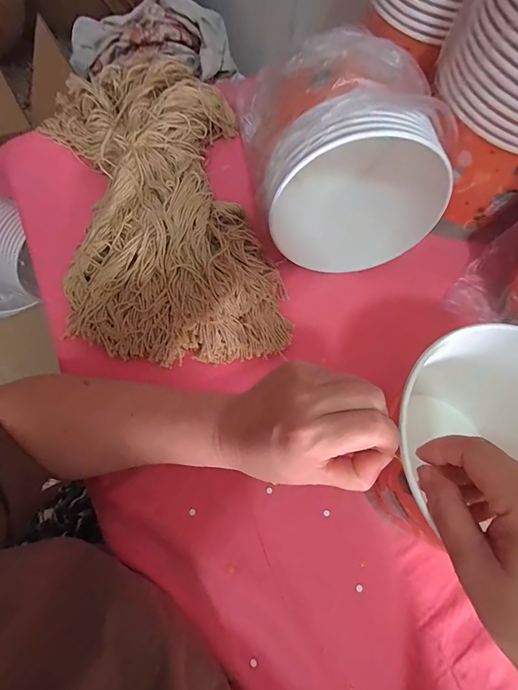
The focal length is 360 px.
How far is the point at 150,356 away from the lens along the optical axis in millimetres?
356

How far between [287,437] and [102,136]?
15.97 inches

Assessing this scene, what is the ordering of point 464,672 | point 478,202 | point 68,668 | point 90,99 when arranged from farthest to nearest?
point 90,99 → point 478,202 → point 464,672 → point 68,668

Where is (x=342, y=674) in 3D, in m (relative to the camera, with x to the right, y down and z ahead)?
(0.064, 0.253, 0.277)

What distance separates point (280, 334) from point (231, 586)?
0.227 meters

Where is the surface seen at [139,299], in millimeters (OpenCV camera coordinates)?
(-114, -44, 346)

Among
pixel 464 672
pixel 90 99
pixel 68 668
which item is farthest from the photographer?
pixel 90 99

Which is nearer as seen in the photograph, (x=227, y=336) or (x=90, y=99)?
(x=227, y=336)

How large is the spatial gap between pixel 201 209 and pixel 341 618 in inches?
14.89

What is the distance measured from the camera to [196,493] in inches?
12.56

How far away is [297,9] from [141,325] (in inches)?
31.81

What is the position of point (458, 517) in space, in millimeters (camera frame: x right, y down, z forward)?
(102, 88, 185)

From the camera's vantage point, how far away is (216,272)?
0.353 metres

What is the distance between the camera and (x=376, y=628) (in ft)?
0.961

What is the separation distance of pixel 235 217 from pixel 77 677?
14.54 inches

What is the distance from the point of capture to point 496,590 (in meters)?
0.159

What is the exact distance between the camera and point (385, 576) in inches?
12.15

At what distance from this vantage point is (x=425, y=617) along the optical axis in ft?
0.983

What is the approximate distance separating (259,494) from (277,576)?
0.216ft

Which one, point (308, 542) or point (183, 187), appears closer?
point (308, 542)

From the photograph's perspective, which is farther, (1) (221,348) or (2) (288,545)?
(1) (221,348)

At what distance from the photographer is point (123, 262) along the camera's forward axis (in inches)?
13.93

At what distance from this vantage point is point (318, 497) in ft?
1.077
